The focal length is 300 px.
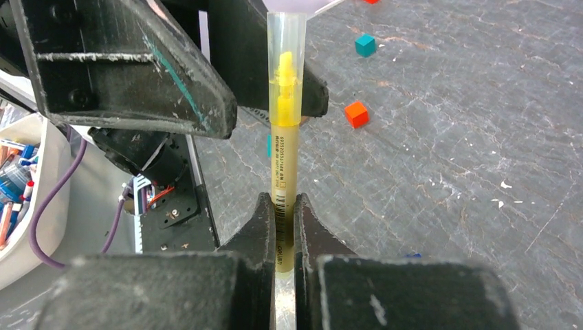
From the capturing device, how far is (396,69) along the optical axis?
0.487 m

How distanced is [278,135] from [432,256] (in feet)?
0.944

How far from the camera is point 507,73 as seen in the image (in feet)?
1.373

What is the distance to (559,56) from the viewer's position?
1.334 ft

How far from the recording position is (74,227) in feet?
1.695

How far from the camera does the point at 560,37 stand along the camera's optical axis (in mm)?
422

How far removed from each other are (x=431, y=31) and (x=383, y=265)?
583 mm

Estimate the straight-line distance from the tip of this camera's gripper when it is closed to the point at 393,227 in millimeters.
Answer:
247

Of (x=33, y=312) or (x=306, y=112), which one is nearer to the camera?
(x=306, y=112)

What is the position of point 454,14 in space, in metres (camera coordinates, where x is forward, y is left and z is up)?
(0.513, -0.286, 0.265)

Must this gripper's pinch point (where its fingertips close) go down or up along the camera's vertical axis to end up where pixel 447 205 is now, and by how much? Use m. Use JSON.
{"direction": "down", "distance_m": 0.030}

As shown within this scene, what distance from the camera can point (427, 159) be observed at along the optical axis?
38.7 cm

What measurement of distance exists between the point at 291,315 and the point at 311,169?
1.224ft

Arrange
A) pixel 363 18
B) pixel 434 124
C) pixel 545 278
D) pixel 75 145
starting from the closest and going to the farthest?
pixel 545 278 → pixel 434 124 → pixel 363 18 → pixel 75 145

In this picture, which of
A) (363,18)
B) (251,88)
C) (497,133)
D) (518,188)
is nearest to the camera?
(251,88)

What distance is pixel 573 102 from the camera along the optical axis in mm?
368

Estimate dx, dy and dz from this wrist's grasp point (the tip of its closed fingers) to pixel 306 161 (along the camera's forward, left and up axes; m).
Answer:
(0.294, -0.027, 0.023)

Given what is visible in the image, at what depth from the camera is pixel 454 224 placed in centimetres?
33.5

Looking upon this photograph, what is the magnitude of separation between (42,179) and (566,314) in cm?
71.2

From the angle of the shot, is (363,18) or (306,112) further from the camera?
(363,18)

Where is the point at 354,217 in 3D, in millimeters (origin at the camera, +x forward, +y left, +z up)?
(375, -81, -65)

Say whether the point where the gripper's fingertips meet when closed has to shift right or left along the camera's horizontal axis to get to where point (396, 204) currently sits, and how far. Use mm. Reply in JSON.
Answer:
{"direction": "right", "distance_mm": 134}

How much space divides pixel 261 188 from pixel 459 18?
443 mm

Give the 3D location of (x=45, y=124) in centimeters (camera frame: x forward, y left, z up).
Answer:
(57.6, 47.8, 8.2)

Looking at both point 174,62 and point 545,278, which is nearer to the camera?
point 174,62

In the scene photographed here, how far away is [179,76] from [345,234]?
31.5 centimetres

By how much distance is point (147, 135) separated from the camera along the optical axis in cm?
40.7
